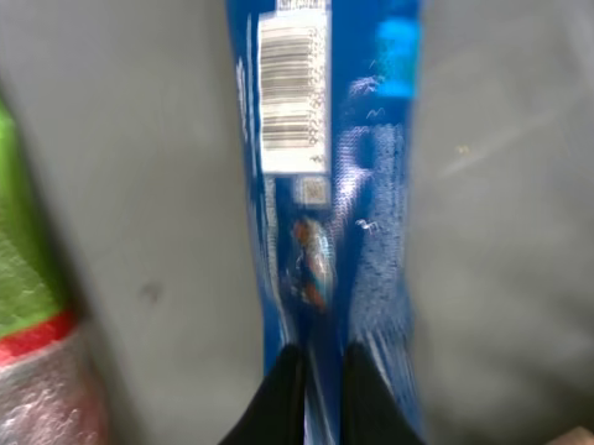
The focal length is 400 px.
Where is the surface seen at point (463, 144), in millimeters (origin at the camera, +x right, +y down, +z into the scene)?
(62, -29, 147)

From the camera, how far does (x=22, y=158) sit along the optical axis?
5.79 inches

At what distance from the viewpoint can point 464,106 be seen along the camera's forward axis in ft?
0.475

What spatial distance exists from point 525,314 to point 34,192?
0.194 meters

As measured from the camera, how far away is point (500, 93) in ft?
0.472

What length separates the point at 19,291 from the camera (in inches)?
5.78

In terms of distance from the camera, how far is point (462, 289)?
15.5cm

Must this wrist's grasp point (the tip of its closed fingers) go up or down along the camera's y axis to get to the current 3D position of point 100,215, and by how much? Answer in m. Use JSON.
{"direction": "up", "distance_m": 0.037}

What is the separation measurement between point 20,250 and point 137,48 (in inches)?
3.25

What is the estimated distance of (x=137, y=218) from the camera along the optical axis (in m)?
0.149

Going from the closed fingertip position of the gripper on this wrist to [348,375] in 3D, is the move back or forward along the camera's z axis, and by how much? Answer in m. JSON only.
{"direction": "back", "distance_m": 0.018}

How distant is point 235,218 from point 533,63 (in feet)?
0.407

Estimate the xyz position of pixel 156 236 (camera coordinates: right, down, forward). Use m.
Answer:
(-0.051, 0.005, 0.150)

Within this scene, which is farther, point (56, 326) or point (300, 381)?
point (56, 326)

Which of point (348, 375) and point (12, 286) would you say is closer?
point (348, 375)

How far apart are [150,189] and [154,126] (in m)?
0.022

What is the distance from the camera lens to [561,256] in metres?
0.154

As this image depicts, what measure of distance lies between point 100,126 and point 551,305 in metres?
0.186

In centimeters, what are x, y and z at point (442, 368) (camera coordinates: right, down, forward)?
(6.0, 6.1, 16.2)

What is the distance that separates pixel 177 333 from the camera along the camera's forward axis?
0.156 metres

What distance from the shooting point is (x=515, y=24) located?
0.141 metres

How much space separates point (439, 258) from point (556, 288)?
0.051 meters

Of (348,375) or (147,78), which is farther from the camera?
(147,78)

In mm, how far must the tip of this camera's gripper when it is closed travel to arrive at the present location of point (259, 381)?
72

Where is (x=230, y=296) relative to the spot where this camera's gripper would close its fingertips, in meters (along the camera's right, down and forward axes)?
(-0.029, -0.006, 0.058)
